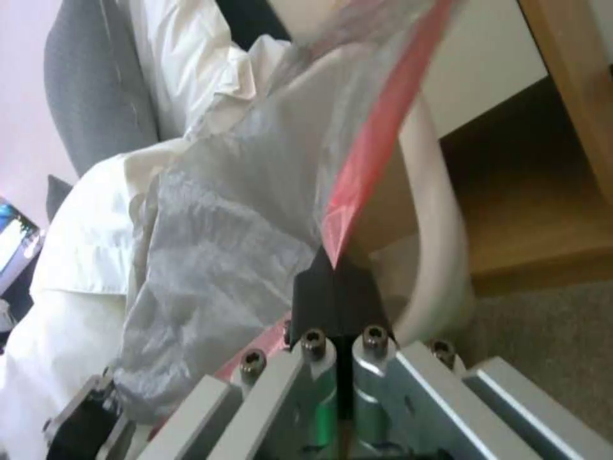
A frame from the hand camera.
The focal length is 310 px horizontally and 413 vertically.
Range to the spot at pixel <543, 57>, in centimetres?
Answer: 31.5 cm
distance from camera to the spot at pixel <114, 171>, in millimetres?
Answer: 344 mm
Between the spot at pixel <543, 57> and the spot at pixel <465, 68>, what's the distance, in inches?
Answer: 2.8 in
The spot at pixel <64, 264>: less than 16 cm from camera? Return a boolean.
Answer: false
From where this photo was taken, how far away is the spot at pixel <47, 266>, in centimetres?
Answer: 40.8 cm
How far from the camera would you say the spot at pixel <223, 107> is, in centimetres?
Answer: 62.0 cm
